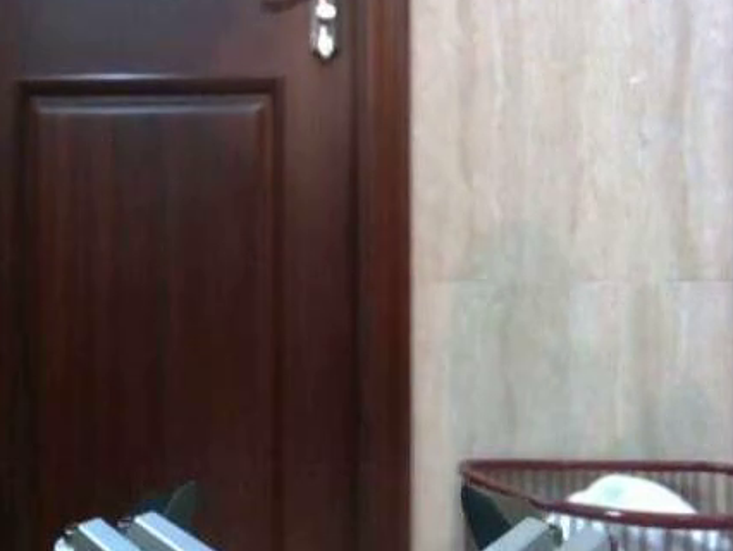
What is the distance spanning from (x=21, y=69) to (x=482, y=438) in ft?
2.758

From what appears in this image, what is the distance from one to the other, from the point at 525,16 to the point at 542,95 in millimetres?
91

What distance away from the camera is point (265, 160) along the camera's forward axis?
0.903 meters

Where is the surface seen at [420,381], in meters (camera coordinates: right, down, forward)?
(0.075, 0.116, 0.822)

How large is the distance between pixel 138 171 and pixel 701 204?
85.4cm

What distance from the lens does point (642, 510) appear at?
23.97 inches

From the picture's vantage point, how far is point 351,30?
917 mm

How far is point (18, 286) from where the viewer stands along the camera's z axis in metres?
0.844

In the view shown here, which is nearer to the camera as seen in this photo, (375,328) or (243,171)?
(375,328)

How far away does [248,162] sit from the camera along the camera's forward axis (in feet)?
2.951

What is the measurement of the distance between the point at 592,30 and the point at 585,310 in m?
0.309

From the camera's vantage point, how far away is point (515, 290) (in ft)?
2.765

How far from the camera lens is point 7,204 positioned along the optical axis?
0.846 metres

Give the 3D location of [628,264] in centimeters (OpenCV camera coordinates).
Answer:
(37.7, -1.0, 86.3)

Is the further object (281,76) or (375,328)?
(281,76)

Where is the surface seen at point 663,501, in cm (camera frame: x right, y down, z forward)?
(32.9, 19.1, 65.8)

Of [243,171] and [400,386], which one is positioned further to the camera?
[243,171]

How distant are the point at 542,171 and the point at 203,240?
1.714 feet

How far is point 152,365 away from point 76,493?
0.659ft

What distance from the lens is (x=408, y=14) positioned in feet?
2.717

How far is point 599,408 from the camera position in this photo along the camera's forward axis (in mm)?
847
